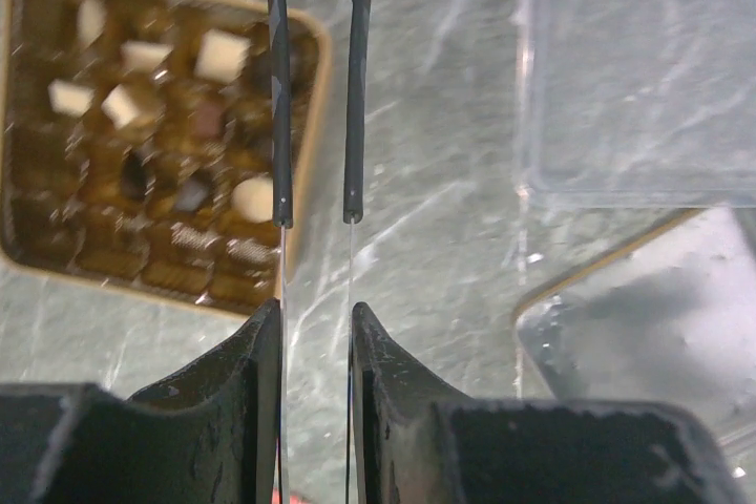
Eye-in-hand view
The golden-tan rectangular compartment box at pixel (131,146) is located 188 mm from the end effector's fingertips.
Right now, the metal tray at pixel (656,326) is 304 mm from the gripper tips.
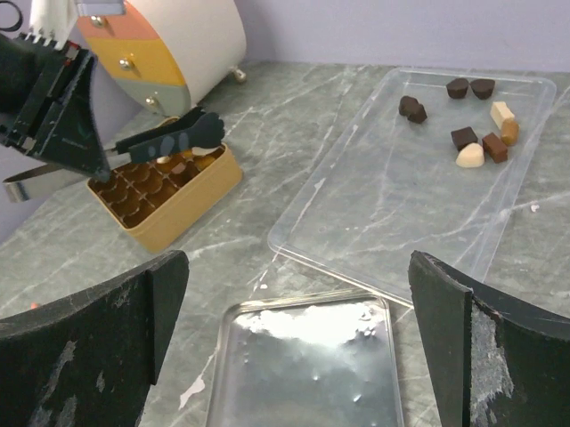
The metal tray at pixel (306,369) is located 267 mm from the end effector's fingertips.
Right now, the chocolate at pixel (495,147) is 399 mm from the gripper tips.
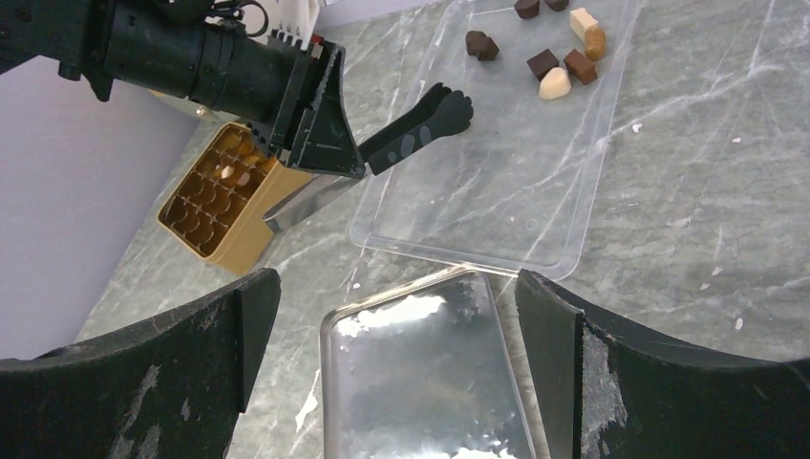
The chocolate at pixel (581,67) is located 367 mm from the end effector's fingertips.
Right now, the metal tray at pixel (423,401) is 245 mm from the gripper tips.
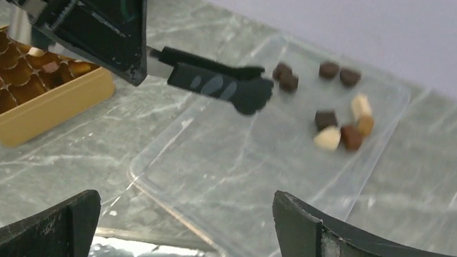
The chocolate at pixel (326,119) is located 337 mm from the end effector's fingertips.
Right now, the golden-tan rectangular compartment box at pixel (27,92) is 358 mm from the gripper tips.
